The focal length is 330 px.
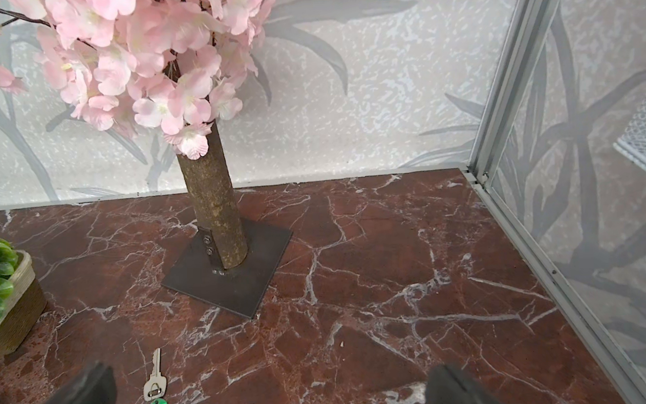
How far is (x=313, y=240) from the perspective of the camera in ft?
1.612

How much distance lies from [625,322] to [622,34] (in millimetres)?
294

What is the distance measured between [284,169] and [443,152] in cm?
28.8

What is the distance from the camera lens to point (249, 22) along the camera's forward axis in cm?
23.8

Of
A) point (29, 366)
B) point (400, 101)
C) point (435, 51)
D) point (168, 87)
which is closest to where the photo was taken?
point (168, 87)

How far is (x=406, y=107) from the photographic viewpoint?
1.866 feet

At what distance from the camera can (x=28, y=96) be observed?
45.7 cm

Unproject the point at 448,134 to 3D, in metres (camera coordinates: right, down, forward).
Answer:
(0.211, -0.111, 0.611)

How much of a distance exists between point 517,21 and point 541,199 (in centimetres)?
23.7

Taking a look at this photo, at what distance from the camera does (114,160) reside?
21.55 inches

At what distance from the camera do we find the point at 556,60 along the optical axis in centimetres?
47.9

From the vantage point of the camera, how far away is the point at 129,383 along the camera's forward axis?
0.341m

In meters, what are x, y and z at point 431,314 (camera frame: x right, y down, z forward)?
(0.121, 0.121, 0.416)

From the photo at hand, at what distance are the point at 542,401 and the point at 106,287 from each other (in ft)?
1.683

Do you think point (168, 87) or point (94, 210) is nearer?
point (168, 87)

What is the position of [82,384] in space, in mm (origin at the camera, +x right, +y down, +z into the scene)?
(-59, 42, 74)

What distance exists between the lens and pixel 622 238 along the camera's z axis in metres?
0.429

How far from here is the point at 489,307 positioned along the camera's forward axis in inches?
16.69

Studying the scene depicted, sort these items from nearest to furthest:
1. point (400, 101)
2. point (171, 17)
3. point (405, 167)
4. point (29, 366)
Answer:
point (171, 17) < point (29, 366) < point (400, 101) < point (405, 167)

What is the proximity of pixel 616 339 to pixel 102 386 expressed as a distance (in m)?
0.546

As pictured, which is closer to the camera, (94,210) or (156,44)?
(156,44)

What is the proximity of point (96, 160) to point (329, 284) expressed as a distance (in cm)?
46.3
